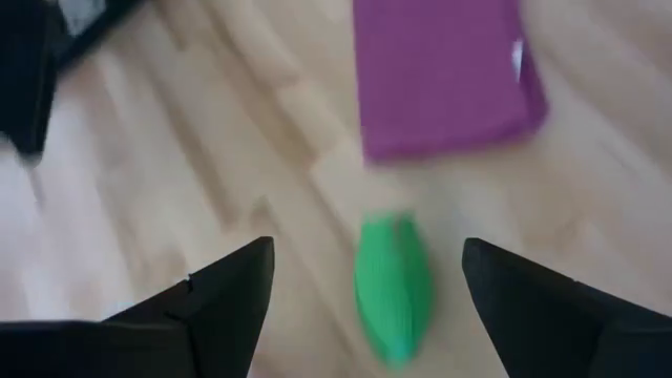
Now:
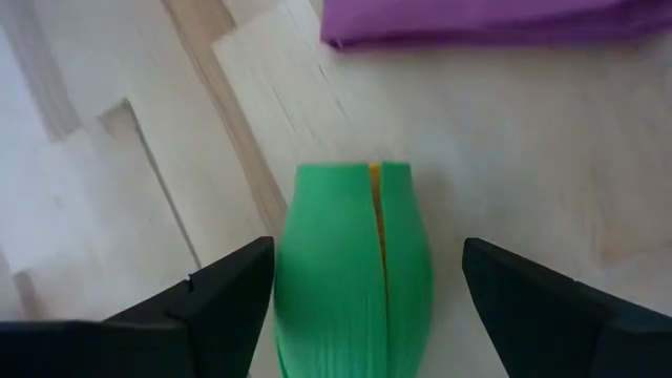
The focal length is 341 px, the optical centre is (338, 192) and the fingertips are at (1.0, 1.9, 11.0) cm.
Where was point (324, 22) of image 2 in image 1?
[366, 146]
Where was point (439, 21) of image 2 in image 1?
[424, 137]
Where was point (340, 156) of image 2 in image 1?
[384, 214]
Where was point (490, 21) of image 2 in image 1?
[451, 132]
